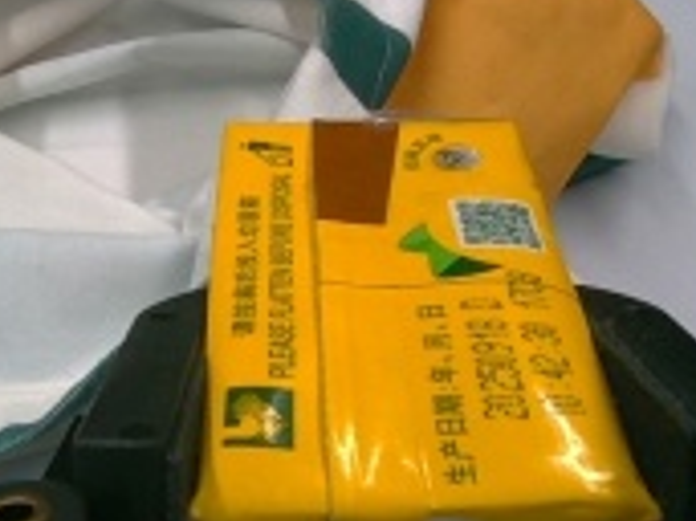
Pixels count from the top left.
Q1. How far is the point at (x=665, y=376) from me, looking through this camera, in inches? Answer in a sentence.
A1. Looking through the camera, the point at (x=665, y=376) is about 2.9 inches away.

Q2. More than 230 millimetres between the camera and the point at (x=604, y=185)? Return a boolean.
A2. True

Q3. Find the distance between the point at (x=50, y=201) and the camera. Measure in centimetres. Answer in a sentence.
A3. The depth of the point at (x=50, y=201) is 26.1 centimetres.

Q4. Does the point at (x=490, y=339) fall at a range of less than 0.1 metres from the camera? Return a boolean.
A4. True

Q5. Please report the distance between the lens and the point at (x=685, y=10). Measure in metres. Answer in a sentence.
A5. The point at (x=685, y=10) has a depth from the camera of 0.448 metres.

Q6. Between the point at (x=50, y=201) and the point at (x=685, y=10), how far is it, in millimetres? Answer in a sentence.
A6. The point at (x=685, y=10) and the point at (x=50, y=201) are 334 millimetres apart.

